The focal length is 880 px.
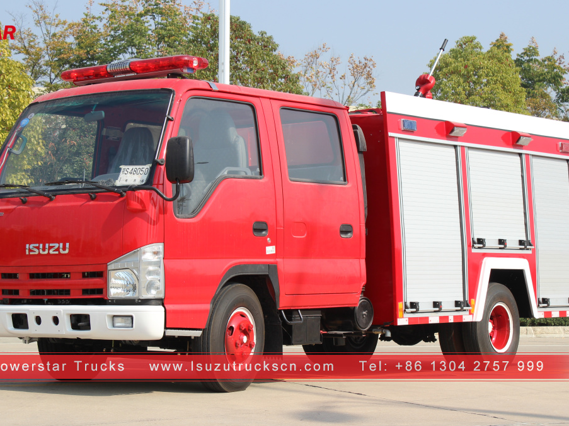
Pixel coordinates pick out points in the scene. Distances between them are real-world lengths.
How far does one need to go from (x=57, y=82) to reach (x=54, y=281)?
85.8 feet

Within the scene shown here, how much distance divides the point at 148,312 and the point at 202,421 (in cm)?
104

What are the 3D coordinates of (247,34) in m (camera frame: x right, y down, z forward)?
(-1.05, -5.05, 24.73)

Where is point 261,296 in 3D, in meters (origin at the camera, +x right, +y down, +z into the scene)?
(-0.21, 0.77, 8.12)

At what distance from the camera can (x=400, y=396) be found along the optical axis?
26.2ft

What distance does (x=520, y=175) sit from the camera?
11.0 meters

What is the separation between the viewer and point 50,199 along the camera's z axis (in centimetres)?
731

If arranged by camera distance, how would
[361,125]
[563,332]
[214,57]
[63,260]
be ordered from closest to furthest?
[63,260]
[361,125]
[563,332]
[214,57]

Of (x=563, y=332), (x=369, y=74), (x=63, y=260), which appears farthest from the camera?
(x=369, y=74)

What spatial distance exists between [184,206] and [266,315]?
1522 millimetres

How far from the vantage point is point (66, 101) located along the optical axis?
7989 mm

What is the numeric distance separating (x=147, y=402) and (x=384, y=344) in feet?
28.4

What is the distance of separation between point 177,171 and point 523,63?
63144 mm

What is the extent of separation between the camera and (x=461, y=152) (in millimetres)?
10159

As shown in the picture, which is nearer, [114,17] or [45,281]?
[45,281]

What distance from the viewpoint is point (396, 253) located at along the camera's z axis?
9090 millimetres

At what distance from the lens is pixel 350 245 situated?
875 cm

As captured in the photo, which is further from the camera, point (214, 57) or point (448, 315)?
point (214, 57)

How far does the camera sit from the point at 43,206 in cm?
733

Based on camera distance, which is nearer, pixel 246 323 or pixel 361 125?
pixel 246 323

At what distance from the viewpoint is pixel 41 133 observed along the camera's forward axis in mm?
7884

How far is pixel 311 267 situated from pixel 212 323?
1342mm

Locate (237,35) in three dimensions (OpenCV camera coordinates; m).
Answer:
(-1.34, -5.03, 24.81)
